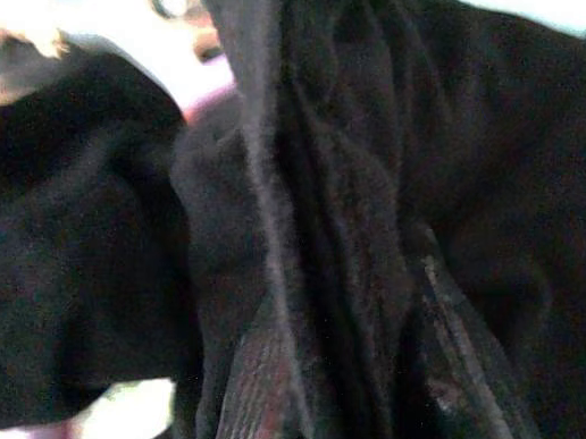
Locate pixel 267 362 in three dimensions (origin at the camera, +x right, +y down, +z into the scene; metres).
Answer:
(-0.003, 0.019, 0.061)

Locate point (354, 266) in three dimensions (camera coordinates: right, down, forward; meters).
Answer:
(0.008, 0.006, 0.061)

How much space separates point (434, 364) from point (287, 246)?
2.5cm

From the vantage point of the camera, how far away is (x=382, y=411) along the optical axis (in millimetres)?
60

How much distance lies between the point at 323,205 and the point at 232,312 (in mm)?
40

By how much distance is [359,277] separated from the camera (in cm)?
6.1

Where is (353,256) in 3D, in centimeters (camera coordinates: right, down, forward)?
(0.8, 0.5, 6.0)

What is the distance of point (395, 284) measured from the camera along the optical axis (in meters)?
0.06

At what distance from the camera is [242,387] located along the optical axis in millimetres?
60

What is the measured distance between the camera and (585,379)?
3.53 inches

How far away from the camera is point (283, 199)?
2.15 inches

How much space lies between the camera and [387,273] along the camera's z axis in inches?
2.49

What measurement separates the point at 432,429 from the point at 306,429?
0.02m

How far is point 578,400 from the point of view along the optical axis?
8.8cm

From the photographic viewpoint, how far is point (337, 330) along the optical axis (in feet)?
0.20
